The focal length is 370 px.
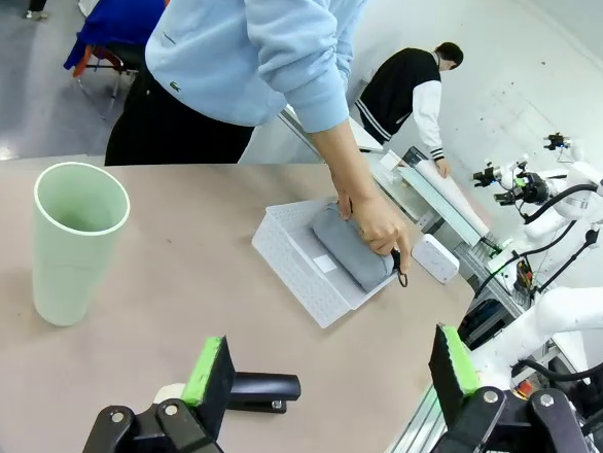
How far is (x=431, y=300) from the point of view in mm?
873

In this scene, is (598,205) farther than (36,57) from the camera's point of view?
Yes

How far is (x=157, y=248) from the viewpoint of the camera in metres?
0.50

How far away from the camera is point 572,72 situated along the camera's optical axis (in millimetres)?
2237

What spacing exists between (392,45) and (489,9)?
106.1 cm

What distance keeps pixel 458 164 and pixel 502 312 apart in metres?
1.36

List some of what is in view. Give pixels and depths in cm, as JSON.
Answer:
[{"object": "grey pouch", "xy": [346, 252], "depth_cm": 73.2}]

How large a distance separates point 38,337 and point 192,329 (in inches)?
7.54

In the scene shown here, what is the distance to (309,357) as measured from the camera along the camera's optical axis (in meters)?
0.52

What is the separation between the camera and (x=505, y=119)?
265.0cm

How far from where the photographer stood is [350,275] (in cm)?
73.4

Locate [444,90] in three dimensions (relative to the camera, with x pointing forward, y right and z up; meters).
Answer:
(2.890, 1.218, 1.168)

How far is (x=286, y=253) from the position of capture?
1.920 feet

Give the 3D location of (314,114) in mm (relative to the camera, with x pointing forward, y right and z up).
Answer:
(608, 21, 188)

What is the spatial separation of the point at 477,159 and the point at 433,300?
2406 millimetres

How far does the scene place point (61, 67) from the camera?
2.13 meters

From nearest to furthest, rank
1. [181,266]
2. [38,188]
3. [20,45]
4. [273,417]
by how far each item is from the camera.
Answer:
[38,188] → [273,417] → [181,266] → [20,45]
